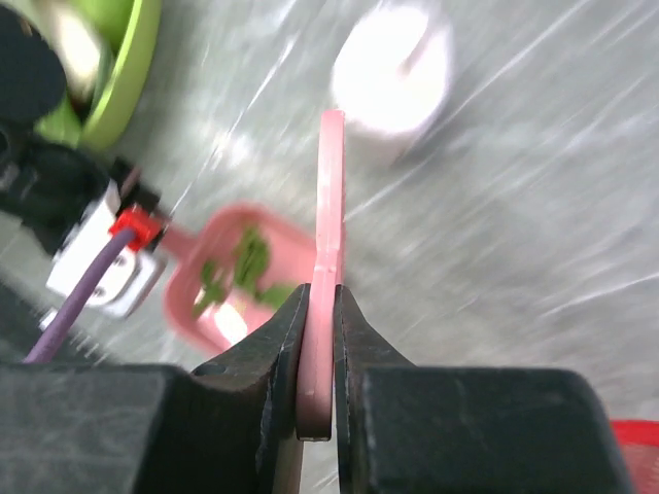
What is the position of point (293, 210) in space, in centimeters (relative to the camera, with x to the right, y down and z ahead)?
(-5.0, -4.0, 47.3)

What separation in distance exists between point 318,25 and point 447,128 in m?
0.20

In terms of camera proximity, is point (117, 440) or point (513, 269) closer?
point (117, 440)

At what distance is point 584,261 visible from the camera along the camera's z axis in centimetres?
45.3

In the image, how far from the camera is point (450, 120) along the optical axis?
478 mm

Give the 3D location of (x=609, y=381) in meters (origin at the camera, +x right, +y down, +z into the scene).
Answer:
(0.296, 0.149, 0.437)

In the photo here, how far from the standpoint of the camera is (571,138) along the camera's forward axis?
1.541 feet

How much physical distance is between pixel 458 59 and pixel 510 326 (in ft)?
1.05

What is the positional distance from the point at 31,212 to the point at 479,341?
42.0 centimetres

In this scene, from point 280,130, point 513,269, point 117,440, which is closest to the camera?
point 117,440

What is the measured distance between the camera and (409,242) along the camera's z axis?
463 mm

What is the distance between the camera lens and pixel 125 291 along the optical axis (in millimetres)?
227

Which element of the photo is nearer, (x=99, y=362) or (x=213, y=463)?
(x=213, y=463)

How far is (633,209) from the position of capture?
457 millimetres

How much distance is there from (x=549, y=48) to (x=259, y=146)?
0.37 meters

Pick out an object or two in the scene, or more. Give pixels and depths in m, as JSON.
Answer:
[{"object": "pink paddle", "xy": [331, 185], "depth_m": 0.161}]

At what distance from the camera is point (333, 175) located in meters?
0.16

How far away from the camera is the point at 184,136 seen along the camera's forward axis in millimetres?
489
